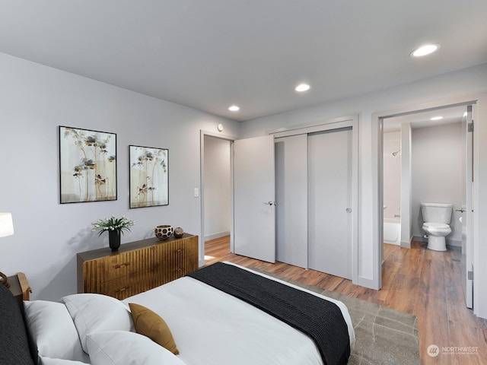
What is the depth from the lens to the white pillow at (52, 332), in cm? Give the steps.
Edges: (23, 302), (88, 364)
True span across the line of sight ≈ 40.8 cm
Span in the image = √((88 − 23)² + (364 − 302)²) = 90 px
Focal length ≈ 230 px
Distance = focal length × true span ÷ span in the image = 230 × 40.8 ÷ 90 = 104.3 cm
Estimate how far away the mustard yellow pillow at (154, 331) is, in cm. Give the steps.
Edges: (129, 303), (178, 354)
True span across the line of sight ≈ 36.0 cm
Span in the image = √((178 − 129)² + (354 − 303)²) = 71 px
Distance = focal length × true span ÷ span in the image = 230 × 36.0 ÷ 71 = 116.6 cm
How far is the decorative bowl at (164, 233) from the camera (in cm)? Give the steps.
Edges: (154, 232), (173, 232)
True span across the line of sight ≈ 23.3 cm
Span in the image = 173 − 154 = 19 px
Distance = focal length × true span ÷ span in the image = 230 × 23.3 ÷ 19 = 282.1 cm
